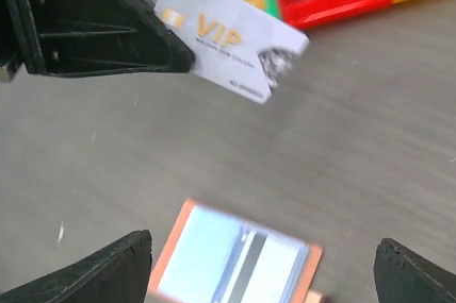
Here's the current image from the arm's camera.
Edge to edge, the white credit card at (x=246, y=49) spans 5.0 cm.
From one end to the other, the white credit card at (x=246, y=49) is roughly 8.2 cm.
